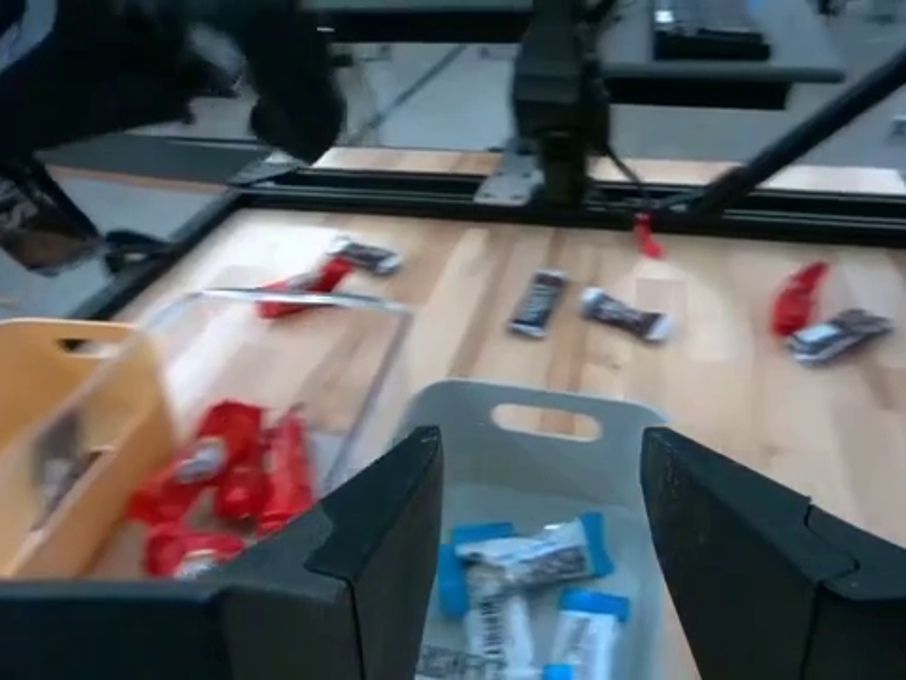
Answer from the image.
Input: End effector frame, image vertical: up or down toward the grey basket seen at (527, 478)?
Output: down
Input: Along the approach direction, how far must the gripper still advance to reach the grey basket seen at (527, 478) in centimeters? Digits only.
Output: 21.4
